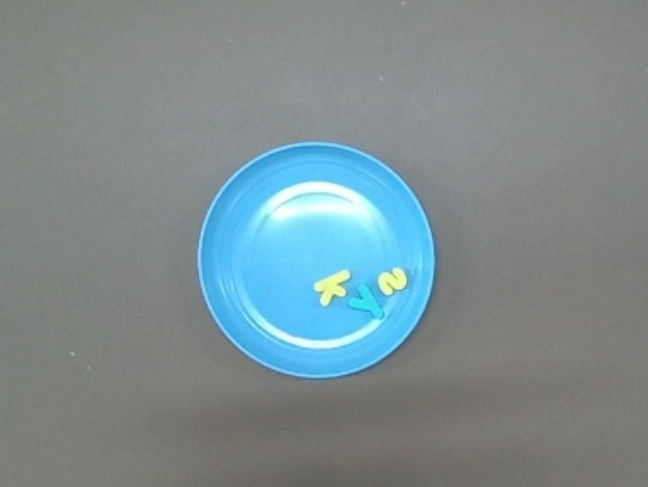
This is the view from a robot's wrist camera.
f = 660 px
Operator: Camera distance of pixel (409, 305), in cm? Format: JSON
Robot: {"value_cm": 56.1}
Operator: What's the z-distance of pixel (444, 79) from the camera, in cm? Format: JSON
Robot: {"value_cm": 57.6}
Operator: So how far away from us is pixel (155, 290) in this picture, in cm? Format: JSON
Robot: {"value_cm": 59.1}
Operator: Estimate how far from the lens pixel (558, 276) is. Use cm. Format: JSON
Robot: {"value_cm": 57.0}
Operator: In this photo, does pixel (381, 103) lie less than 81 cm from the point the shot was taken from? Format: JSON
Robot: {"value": true}
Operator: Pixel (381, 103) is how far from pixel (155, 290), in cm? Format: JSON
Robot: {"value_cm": 25.5}
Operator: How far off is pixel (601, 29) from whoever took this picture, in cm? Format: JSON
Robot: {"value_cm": 56.8}
